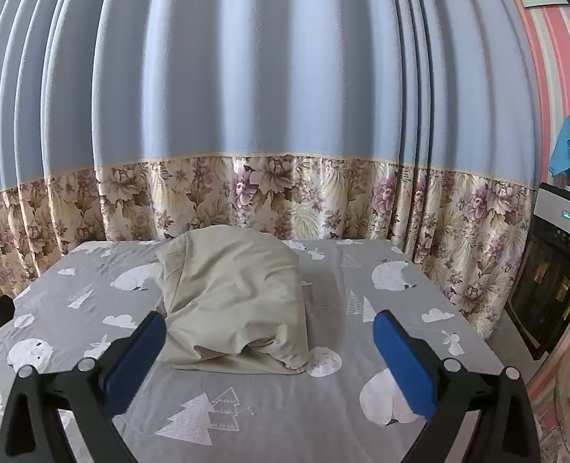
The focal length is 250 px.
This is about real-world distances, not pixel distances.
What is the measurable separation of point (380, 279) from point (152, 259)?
1.877 ft

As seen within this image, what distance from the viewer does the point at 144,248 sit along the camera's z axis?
0.659m

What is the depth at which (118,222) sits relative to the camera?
0.704 meters

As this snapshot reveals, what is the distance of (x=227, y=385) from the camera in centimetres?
28.1

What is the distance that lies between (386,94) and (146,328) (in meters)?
0.802

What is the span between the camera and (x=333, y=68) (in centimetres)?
59.4

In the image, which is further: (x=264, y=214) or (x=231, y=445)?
(x=264, y=214)

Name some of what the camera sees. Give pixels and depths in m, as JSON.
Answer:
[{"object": "crumpled pale-green cotton garment", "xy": [235, 296], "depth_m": 0.337}, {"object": "grey animal-print bedsheet", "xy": [288, 432], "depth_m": 0.220}]

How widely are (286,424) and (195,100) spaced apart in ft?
2.559

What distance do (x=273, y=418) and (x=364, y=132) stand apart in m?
0.761

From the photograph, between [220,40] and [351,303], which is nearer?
[351,303]

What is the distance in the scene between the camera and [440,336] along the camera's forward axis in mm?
358

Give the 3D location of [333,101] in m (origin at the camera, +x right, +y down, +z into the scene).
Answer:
(0.141, -0.363, 0.632)

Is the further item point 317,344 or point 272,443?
point 317,344

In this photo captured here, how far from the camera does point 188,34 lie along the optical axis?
0.541 m

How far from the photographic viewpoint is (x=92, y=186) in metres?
0.709

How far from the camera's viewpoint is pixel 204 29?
563 millimetres

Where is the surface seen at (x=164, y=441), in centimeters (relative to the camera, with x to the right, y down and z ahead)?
(-13.1, 23.7, 18.5)
